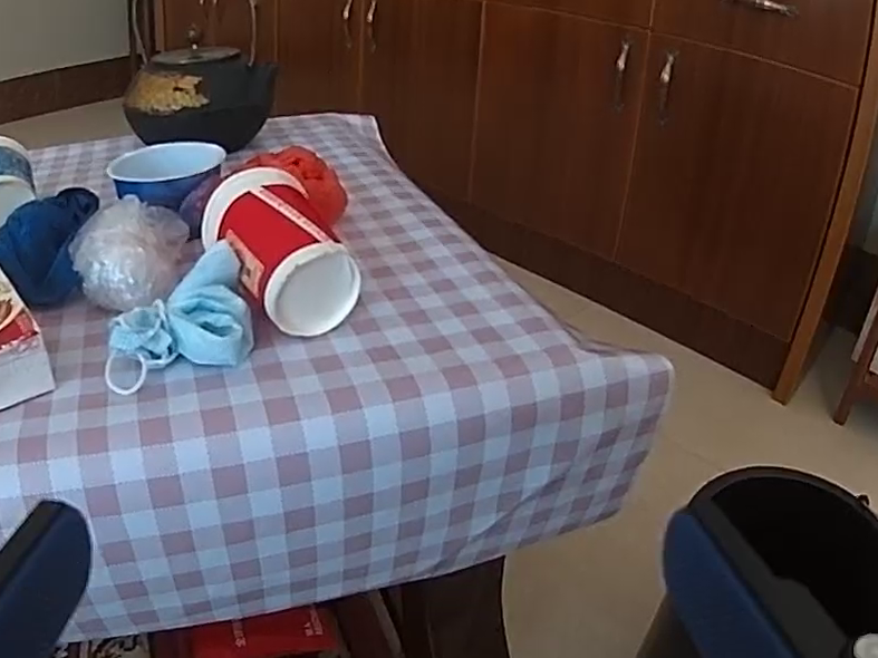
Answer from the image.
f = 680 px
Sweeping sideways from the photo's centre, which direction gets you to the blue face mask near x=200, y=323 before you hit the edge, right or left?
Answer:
Left.
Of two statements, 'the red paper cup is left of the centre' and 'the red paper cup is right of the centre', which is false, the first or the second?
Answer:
The second.
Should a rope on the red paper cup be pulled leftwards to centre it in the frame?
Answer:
No.
